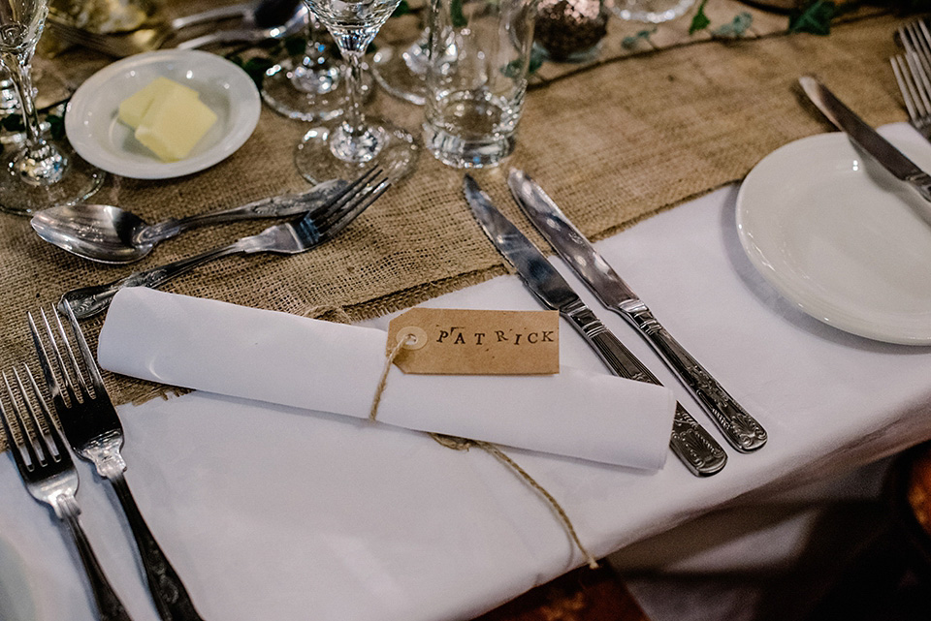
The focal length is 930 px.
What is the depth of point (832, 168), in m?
0.50
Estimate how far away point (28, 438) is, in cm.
36.7
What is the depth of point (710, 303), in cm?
44.9
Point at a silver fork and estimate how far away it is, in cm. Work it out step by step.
Position in the image: (253, 244)
Edges: (58, 308), (387, 186)
Size in pixels = √((387 - 58)² + (308 - 186)²) = 351 px
Actual size ≈ 17.3 cm
Distance from the camera = focal length · actual size / size in pixels = 930 · 17.3 / 351 = 45.8 cm
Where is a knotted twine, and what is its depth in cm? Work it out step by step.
Position in the image: (485, 448)
Edges: (384, 368), (597, 562)
Size in pixels = √((597 - 384)² + (562 - 368)²) = 288 px
Actual size ≈ 11.8 cm
Distance from the camera = focal length · actual size / size in pixels = 930 · 11.8 / 288 = 38.1 cm
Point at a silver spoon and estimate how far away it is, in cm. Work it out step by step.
Position in the image: (143, 237)
Edges: (44, 237), (346, 185)
Size in pixels = √((346 - 44)² + (237 - 185)²) = 306 px
Actual size ≈ 14.7 cm
Distance from the camera = focal length · actual size / size in pixels = 930 · 14.7 / 306 = 44.7 cm
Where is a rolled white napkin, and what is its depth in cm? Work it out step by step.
Position in the image: (357, 376)
Edges: (105, 326), (667, 434)
Size in pixels = √((667 - 105)² + (434 - 326)²) = 572 px
Actual size ≈ 23.4 cm
Distance from the camera = focal length · actual size / size in pixels = 930 · 23.4 / 572 = 38.0 cm
